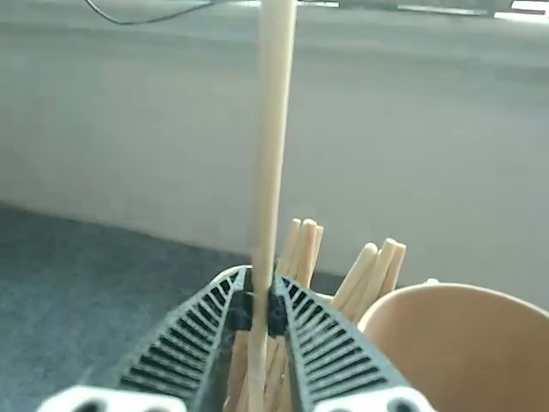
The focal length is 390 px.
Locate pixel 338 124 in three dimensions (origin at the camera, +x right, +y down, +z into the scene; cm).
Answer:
(5.0, -7.6, 35.9)

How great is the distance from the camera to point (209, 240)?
18.70 inches

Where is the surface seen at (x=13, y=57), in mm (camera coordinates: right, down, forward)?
(-309, -171, 439)

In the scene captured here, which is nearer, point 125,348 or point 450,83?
point 450,83

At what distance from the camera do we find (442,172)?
34.8 cm

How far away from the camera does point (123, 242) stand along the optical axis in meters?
0.485

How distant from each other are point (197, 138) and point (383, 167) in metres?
0.198

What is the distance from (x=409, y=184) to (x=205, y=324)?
0.303m

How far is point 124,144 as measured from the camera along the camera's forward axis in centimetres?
45.1

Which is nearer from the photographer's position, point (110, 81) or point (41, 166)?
point (110, 81)

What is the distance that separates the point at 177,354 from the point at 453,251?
0.347m

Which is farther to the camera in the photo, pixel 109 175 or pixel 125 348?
pixel 109 175

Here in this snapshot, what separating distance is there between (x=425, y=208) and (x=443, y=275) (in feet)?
0.253

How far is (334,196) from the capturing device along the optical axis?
39.5cm

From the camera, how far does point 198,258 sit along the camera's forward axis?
0.462 m

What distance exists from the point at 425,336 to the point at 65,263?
42.4 cm

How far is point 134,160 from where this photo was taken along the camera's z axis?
457 mm

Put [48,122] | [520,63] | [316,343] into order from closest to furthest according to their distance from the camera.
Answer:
[316,343] → [520,63] → [48,122]

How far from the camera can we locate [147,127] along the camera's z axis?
430 mm

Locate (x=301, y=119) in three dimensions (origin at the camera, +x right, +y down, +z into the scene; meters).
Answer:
(0.016, -0.083, 0.367)

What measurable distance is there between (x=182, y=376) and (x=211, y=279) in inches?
13.89

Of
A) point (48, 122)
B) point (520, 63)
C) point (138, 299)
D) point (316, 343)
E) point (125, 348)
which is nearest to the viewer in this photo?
point (316, 343)

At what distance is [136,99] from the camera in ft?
1.367
